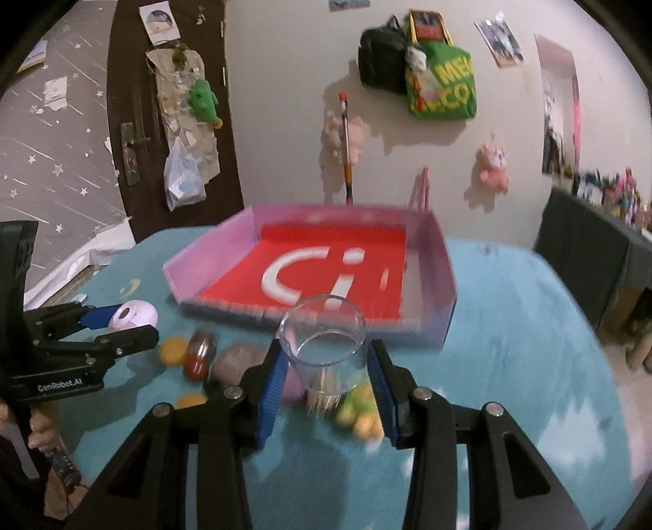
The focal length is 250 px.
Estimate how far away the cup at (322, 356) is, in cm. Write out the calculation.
Real span ≈ 5.3 cm
Opposite edges: (321, 295), (323, 394)
Span in the image = √((323 - 321)² + (394 - 295)²) = 99 px
Distance = focal length · real span / span in the image = 250 · 5.3 / 99 = 13.4 cm
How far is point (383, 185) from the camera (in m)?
1.200
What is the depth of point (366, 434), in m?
0.136
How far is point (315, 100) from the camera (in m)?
1.018
